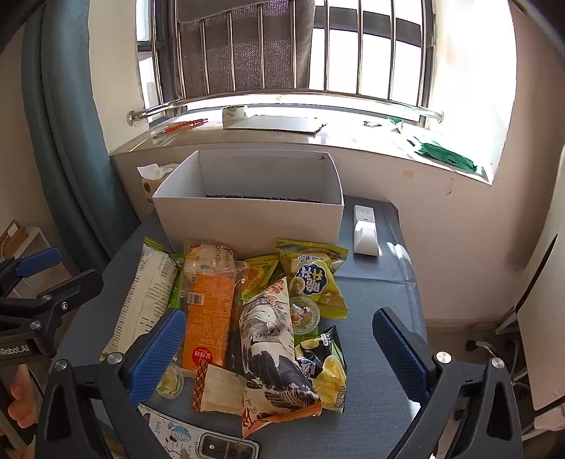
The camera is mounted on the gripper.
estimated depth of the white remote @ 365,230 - 38.5 cm.
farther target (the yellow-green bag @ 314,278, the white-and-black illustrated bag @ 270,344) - The yellow-green bag.
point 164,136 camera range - 63.8 cm.
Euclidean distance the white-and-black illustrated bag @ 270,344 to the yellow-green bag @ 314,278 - 11.9 cm.
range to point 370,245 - 36.7 cm.
